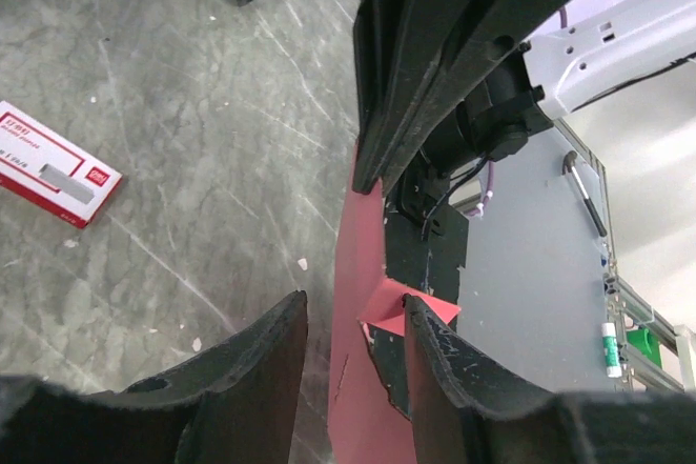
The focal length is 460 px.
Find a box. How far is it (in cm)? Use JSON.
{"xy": [11, 148], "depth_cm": 24.0}
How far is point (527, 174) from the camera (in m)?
0.69
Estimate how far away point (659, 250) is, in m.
1.60
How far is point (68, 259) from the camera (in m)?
0.26
